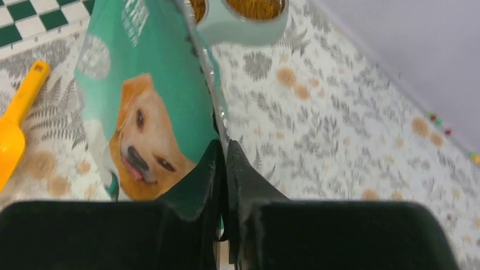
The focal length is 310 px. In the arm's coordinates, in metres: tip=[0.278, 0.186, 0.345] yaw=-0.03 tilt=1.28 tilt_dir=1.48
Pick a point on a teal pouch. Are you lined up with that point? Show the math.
Teal pouch: pixel (147, 112)
Where the gripper would land, going straight down: (176, 209)
Offset right in the image ≈ -0.041 m
Offset up in the image ≈ 0.034 m
Image right, in the arm's axes = (cos(yaw), sin(yaw)) = (cos(-0.03), sin(-0.03)) = (1.000, -0.030)
Image up, in the arm's axes = (-sin(yaw), cos(yaw)) = (0.030, 1.000)
Move = offset right * image right + offset up * image up = -0.041 * (1.000, -0.030) + 0.034 * (0.030, 1.000) = (-0.040, 0.035) m
Target = tip + move = (0.278, 0.186) + (-0.040, 0.035) = (0.238, 0.221) m
Length of the move = sqrt((-0.040)^2 + 0.035^2) = 0.053 m
Lined up (within 0.02 m)? 0.053 >= 0.02, so no
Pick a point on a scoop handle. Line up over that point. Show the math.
Scoop handle: pixel (33, 81)
Where the gripper would land, going straight down: (176, 209)
Offset right in the image ≈ -0.220 m
Offset up in the image ≈ 0.168 m
Image right, in the arm's axes = (cos(yaw), sin(yaw)) = (cos(-0.03), sin(-0.03)) = (1.000, -0.030)
Image up, in the arm's axes = (-sin(yaw), cos(yaw)) = (0.030, 1.000)
Move = offset right * image right + offset up * image up = -0.220 * (1.000, -0.030) + 0.168 * (0.030, 1.000) = (-0.215, 0.175) m
Target = tip + move = (0.278, 0.186) + (-0.215, 0.175) = (0.063, 0.361) m
Length of the move = sqrt((-0.215)^2 + 0.175^2) = 0.277 m
Already lined up (within 0.02 m)? 0.277 >= 0.02, so no
